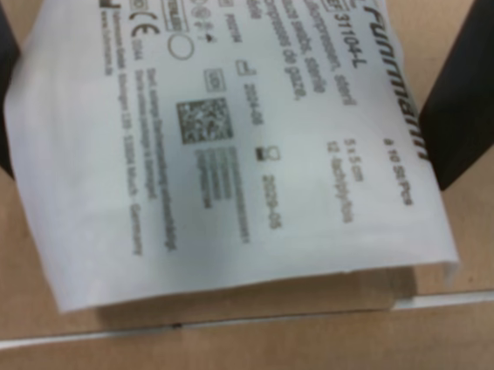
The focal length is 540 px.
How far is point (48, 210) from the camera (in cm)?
8.4
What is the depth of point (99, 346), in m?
0.099
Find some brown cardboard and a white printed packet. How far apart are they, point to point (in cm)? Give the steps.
Brown cardboard: pixel (427, 350), depth ≈ 10.4 cm
White printed packet: pixel (213, 127), depth ≈ 8.9 cm
Gap in the image plane ≈ 5.8 cm
Depth gap = 10.4 − 8.9 = 1.5 cm
Distance = √(gap in the image plane² + depth gap²) = √(5.8² + 1.5²) = 6.0 cm
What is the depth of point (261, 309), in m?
0.105
